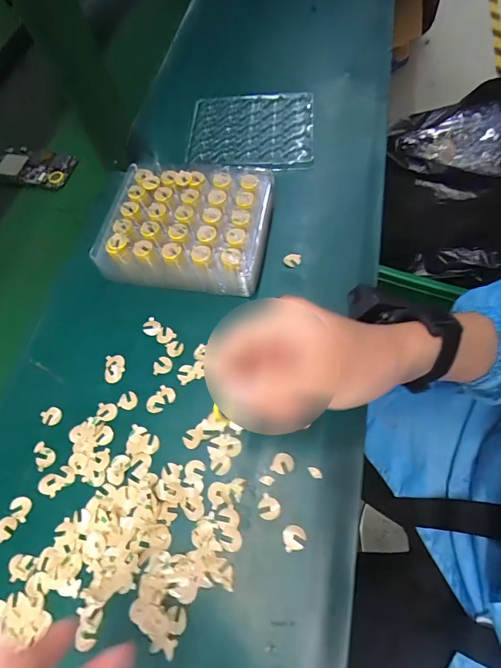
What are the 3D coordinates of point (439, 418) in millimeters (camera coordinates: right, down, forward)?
(228, 102, 446)

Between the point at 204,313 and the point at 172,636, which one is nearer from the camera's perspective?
the point at 172,636

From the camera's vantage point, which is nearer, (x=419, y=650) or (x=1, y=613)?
(x=1, y=613)

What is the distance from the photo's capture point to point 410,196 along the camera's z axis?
48.8cm

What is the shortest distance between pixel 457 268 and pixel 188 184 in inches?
15.55

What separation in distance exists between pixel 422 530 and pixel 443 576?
47 millimetres

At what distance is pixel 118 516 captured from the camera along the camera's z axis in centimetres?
31.2

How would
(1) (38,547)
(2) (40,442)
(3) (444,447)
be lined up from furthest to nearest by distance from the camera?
(3) (444,447) > (2) (40,442) > (1) (38,547)

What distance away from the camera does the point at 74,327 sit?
394 mm

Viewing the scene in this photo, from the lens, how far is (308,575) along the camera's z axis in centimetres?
28.7

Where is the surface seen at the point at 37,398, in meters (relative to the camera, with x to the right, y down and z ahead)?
(-0.210, 0.063, 0.364)

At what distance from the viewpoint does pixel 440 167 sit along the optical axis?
0.445m

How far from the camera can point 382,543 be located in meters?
0.901

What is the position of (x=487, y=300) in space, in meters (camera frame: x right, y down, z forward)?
(0.204, -0.029, 0.318)

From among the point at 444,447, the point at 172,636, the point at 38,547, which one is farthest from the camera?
the point at 444,447

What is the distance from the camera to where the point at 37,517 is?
0.320 meters

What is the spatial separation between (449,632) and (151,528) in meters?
0.307

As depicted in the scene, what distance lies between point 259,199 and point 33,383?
0.977 ft

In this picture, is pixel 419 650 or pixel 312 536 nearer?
pixel 312 536

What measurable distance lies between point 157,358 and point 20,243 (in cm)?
30.6

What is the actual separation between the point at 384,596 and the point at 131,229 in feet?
1.603

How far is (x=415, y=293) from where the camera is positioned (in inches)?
21.90

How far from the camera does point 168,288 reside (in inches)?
15.51
